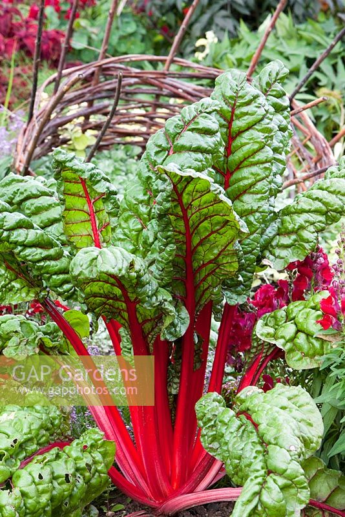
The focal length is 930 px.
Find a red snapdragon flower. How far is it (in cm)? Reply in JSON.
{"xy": [311, 274], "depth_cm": 130.2}
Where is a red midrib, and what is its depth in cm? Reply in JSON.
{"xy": [91, 214], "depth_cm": 126.4}
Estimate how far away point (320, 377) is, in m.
1.22
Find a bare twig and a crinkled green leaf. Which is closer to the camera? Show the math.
Bare twig: at (48, 117), depth ≈ 183.2 cm
Crinkled green leaf: at (244, 165), depth ≈ 124.8 cm
Depths: 124.8 < 183.2
Closer: crinkled green leaf
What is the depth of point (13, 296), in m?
1.24
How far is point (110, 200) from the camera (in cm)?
126.3
